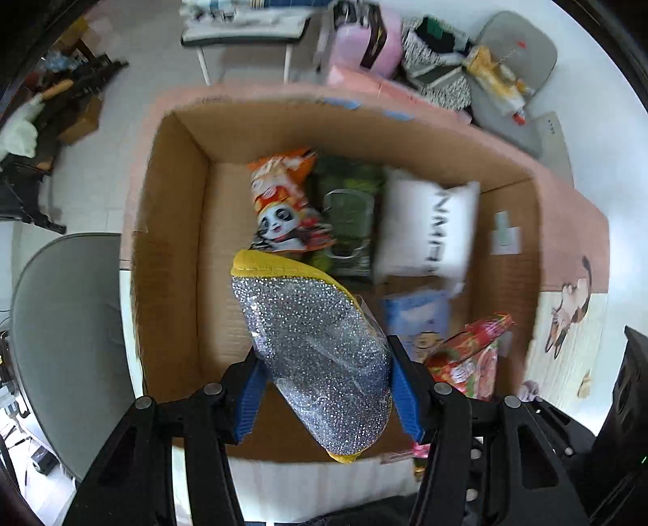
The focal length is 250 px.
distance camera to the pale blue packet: 0.233 meters.
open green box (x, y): No open green box in this image.
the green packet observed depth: 0.204 meters.
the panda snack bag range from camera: 0.193 meters.
